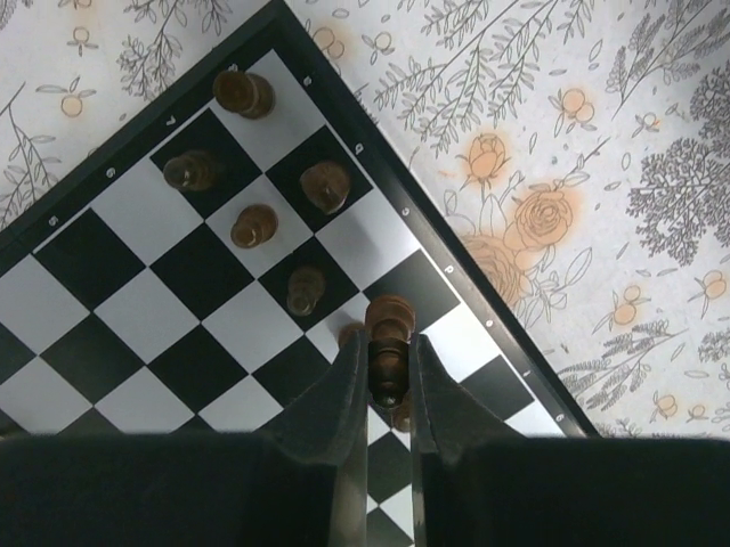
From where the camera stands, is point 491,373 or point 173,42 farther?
point 491,373

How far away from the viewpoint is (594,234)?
22.2cm

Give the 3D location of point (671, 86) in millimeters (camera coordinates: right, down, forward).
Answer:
(134, -82, 204)

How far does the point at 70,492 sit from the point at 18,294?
0.718 ft

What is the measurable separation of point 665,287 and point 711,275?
0.024 m

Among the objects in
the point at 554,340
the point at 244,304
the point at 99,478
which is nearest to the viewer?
the point at 99,478

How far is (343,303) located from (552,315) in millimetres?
103

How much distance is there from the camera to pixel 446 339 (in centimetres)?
21.9

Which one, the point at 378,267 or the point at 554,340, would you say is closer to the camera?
the point at 378,267

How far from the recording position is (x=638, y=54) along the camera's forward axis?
0.200m

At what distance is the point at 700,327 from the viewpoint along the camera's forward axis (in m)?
0.236

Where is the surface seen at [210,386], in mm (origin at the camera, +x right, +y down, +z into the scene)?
(-69, 51, 224)

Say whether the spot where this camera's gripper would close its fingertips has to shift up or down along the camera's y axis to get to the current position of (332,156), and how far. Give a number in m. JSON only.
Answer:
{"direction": "up", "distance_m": 0.067}

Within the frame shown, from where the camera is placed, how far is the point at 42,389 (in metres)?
0.224

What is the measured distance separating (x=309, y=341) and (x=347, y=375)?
11.7 cm

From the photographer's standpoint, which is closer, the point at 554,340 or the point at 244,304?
the point at 244,304

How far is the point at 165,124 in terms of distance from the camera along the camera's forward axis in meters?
0.194

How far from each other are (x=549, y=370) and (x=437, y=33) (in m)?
0.157

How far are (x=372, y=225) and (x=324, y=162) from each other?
3.2 centimetres

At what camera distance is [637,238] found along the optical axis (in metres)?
0.223

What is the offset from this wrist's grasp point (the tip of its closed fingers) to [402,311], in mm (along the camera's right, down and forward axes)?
(3, -9, 0)

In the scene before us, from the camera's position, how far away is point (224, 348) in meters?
0.219

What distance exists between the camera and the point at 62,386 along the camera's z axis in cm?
22.4

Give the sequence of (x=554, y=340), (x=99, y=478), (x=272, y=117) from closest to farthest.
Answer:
(x=99, y=478)
(x=272, y=117)
(x=554, y=340)

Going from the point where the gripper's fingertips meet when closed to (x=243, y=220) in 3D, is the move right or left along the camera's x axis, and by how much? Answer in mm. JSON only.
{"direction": "left", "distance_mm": 53}

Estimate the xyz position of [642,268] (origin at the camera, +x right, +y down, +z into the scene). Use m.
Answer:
(0.134, -0.002, 0.227)

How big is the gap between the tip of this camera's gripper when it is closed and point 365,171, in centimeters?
7.9
